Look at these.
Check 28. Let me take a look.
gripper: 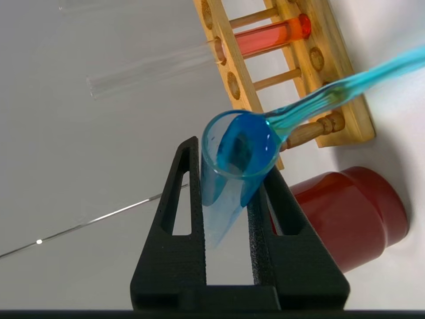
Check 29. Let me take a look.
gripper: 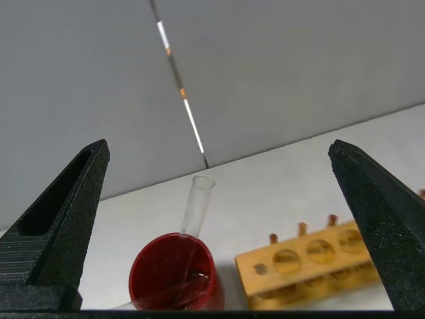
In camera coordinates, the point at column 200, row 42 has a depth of 12.4 in.
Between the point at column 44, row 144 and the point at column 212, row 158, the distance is 9.3 in.
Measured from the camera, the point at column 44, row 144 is 14.3 in away.
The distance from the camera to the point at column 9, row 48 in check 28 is 15.1 in.
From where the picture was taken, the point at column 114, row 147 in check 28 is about 16.1 in away.
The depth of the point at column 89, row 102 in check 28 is 15.9 in.
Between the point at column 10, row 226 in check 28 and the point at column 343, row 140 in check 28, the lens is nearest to the point at column 343, row 140 in check 28.
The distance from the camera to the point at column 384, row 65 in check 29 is 15.3 in.
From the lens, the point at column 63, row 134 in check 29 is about 14.1 in away.
